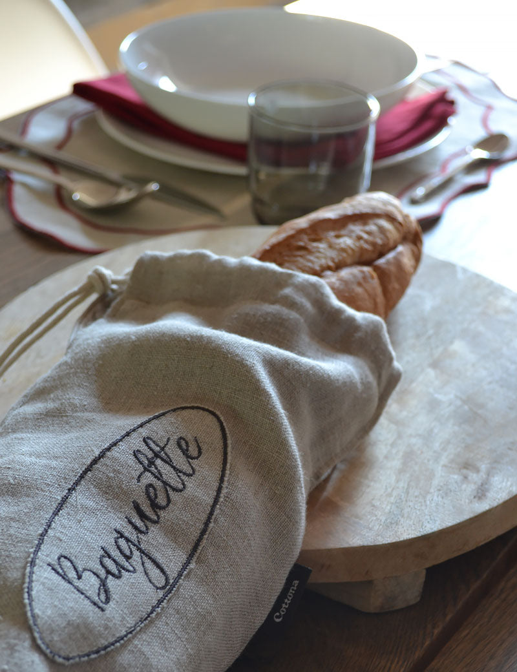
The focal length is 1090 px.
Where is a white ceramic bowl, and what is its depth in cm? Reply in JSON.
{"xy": [256, 57], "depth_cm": 89.8}
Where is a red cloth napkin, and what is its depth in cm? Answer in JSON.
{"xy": [388, 129], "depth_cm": 81.4}
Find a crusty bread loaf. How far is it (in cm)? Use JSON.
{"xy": [353, 249], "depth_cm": 60.5}
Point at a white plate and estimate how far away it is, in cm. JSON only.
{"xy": [218, 161], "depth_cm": 78.7}
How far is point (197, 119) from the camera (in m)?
0.767
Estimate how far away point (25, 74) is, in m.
1.079
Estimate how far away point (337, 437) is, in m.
0.540
